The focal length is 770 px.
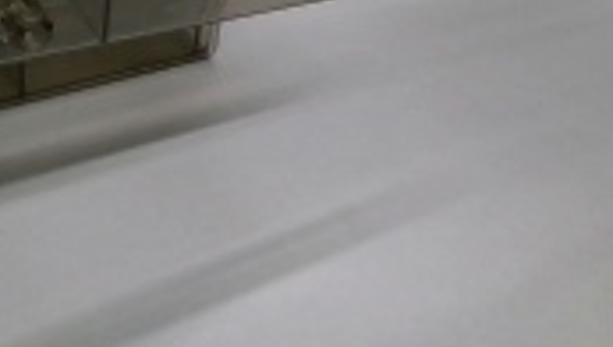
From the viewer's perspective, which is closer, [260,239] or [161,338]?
[161,338]

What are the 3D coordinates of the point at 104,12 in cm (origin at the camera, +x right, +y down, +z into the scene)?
(-5.0, -4.0, 18.8)

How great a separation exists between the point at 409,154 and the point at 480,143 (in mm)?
34

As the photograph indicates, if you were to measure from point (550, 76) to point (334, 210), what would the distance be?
15.6cm

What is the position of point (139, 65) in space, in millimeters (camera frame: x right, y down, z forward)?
(-65, -42, 296)

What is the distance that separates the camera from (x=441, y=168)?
0.972 feet

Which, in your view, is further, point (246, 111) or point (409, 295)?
point (246, 111)

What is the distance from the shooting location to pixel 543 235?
11.04 inches

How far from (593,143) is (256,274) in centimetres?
17.0

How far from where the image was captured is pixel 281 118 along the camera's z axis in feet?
0.977

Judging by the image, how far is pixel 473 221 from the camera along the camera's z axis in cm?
27.8

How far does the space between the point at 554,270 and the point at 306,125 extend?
10.4cm

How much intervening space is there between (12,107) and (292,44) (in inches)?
4.88

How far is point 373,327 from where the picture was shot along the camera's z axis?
23.5cm

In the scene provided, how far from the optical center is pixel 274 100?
0.306 metres

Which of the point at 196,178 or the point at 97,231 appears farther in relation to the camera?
the point at 196,178

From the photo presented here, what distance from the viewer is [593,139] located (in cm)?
33.1

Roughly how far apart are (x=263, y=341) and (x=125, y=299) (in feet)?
0.135

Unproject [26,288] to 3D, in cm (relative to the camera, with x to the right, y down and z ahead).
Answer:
(-7.8, 3.2, 21.9)

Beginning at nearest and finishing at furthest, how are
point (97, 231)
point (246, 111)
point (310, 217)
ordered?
point (97, 231), point (310, 217), point (246, 111)

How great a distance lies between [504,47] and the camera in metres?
0.376

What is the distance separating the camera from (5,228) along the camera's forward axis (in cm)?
23.2

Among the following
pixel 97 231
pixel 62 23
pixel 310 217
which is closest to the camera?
pixel 62 23
